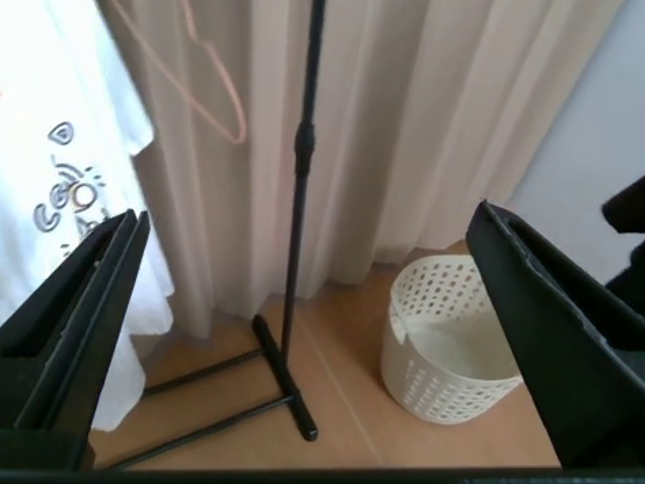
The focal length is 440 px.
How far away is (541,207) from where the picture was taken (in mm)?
1562

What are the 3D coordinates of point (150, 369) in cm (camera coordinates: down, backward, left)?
(37.6, -127.2, 51.1)

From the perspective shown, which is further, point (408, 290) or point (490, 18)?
point (408, 290)

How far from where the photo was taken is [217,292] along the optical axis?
4.407 feet

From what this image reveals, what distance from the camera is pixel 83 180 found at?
2.106ft

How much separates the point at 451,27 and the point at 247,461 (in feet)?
3.74

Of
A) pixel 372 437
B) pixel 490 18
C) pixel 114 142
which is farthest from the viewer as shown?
pixel 372 437

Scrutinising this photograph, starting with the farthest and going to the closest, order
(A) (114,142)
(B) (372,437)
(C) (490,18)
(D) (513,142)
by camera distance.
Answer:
(D) (513,142) → (B) (372,437) → (C) (490,18) → (A) (114,142)

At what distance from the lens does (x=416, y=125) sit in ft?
3.78

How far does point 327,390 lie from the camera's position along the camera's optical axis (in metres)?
1.30

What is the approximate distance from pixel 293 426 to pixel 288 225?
21.88 inches

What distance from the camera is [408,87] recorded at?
101.3 centimetres

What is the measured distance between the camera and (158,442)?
114.0 centimetres

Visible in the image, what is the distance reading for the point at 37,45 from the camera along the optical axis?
1.594ft

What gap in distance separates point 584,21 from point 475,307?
31.38 inches

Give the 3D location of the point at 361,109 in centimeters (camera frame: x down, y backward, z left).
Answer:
(-30.8, -104.5, -8.9)

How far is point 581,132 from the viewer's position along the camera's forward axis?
1.36m

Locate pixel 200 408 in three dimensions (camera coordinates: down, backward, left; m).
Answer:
(0.466, -1.217, 0.343)

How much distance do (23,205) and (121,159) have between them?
9.69 inches

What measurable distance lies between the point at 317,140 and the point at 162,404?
835 millimetres

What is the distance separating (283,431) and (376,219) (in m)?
0.65

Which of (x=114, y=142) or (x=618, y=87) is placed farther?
(x=618, y=87)

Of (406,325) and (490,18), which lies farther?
(406,325)
